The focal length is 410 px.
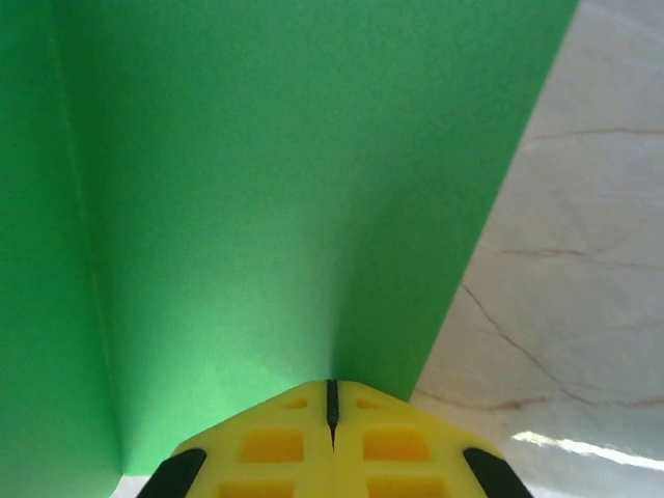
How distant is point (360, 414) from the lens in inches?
2.92

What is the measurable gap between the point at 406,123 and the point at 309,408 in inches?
2.11

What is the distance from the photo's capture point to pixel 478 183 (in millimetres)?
60

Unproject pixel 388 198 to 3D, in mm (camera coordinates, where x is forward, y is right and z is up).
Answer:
(69, 10, 9)

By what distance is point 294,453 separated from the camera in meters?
0.07

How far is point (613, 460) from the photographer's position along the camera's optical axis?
6.9 cm

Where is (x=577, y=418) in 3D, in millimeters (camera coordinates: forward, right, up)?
(69, 43, -29)

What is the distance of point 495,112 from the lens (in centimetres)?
5.5

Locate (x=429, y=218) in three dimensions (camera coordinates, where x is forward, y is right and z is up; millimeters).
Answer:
(67, 17, 5)

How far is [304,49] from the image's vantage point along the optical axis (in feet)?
0.22

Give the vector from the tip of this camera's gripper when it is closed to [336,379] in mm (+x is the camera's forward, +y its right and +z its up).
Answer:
(1, 1, 5)

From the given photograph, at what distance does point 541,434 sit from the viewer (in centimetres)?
7.3

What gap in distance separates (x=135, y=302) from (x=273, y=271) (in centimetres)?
5.4

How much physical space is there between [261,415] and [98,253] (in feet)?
0.23

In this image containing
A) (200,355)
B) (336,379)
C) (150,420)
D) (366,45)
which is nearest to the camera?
(366,45)

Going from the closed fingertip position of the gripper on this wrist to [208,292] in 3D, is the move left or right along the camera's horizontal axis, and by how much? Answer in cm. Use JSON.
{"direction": "left", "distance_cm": 3.1}

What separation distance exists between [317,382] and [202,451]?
1.21 inches

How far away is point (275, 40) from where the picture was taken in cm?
6.7

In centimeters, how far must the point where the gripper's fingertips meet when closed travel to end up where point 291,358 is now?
1.5

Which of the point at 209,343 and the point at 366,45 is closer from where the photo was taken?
the point at 366,45

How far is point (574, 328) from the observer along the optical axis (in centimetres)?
6.2

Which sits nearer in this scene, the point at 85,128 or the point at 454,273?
the point at 454,273

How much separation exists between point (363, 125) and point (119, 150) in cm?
6.0

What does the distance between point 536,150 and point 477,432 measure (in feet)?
0.18

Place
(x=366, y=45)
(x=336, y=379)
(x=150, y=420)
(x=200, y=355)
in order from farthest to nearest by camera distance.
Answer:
(x=150, y=420), (x=200, y=355), (x=336, y=379), (x=366, y=45)

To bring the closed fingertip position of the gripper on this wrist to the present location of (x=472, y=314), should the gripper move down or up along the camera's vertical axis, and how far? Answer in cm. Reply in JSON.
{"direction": "up", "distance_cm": 2.4}
